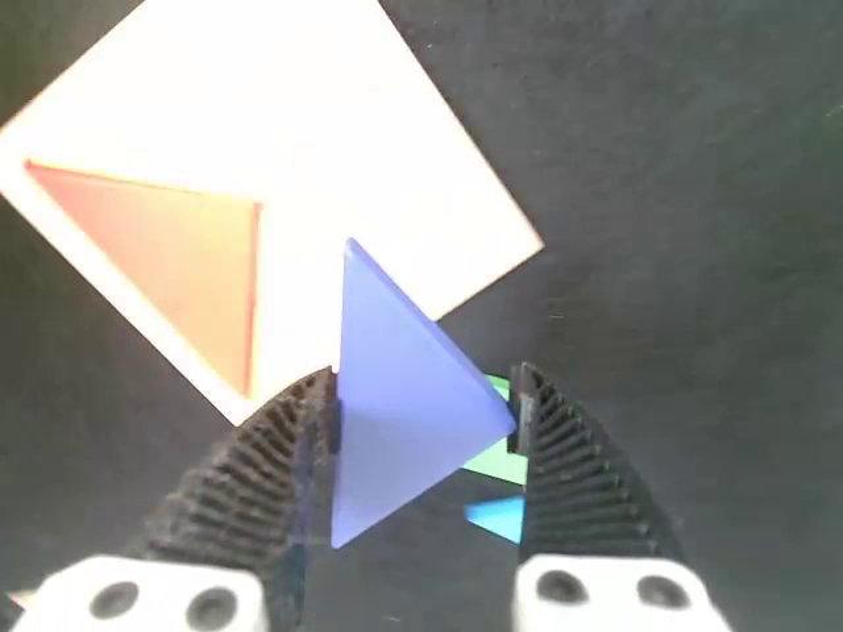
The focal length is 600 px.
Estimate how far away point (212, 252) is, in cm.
18.7
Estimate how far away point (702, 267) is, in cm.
20.4
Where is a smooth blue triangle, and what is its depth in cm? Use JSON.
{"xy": [423, 411], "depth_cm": 12.1}
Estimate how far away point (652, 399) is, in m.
0.221
